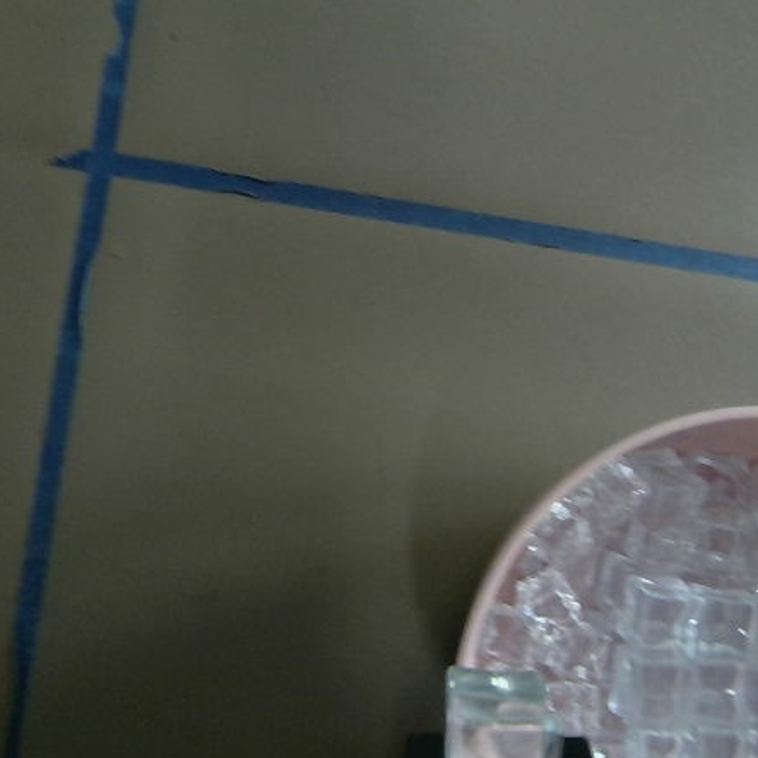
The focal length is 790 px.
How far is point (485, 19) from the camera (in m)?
0.349
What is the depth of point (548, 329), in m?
0.345
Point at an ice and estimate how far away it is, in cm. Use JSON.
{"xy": [498, 717], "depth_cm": 15.5}
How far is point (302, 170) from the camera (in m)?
0.340
